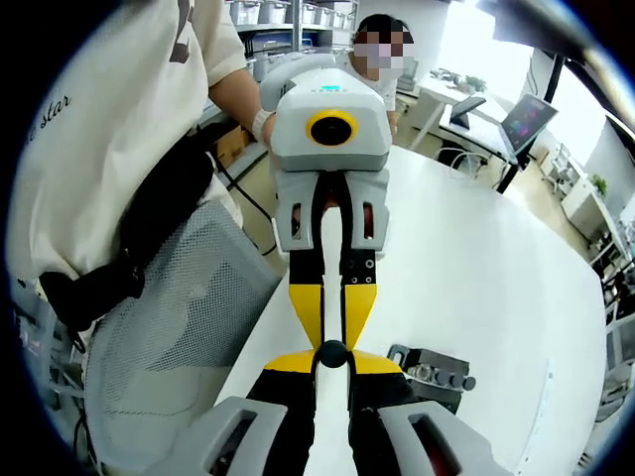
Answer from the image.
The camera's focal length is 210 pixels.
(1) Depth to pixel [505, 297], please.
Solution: 29.3 centimetres
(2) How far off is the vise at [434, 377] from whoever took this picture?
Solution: 18.8 centimetres
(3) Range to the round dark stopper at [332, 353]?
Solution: 11.5 centimetres
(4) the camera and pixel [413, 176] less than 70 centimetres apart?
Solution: Yes
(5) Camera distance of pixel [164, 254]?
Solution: 18.1 centimetres
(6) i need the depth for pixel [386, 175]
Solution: 14.3 centimetres
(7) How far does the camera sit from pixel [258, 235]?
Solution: 129.2 centimetres
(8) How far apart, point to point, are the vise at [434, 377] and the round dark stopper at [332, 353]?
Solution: 16.4 centimetres
